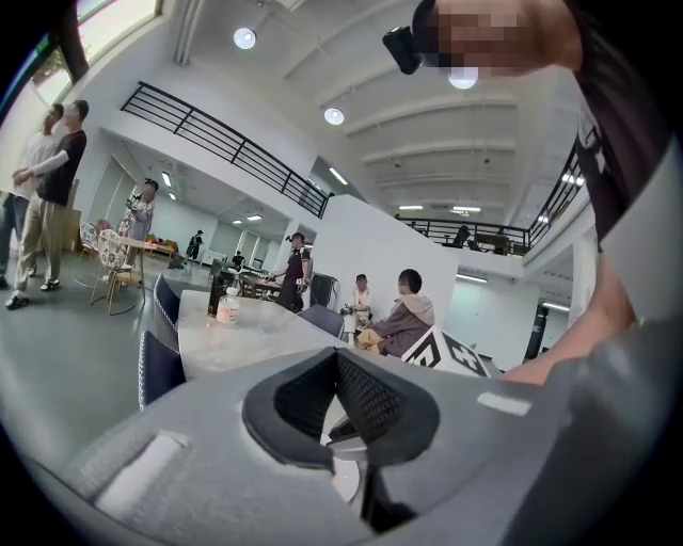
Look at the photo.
does the camera sit more than 4 m from point column 435, row 183
(A) Yes
(B) No
(A) Yes
What's the range from the camera to point column 326, row 283?
(A) 3.54 m
(B) 2.09 m
(A) 3.54 m
distance from camera to point column 439, row 188?
(A) 12.89 m
(B) 2.78 m
(C) 5.98 m
(C) 5.98 m
